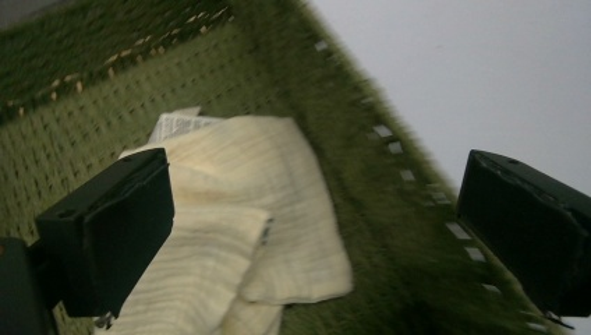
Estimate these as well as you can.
> What's the z-distance of the basket wall at <397, 231> from the camera? Roughly is fine. Use a full sentence. Not visible? Then just say "None".
Measured from the camera, the basket wall at <397, 231> is 177 mm away.
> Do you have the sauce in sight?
nope
> At which pixel can you see the cloth, and how far away, in mm? Not visible? Then just say "None".
<279, 203>, 227 mm
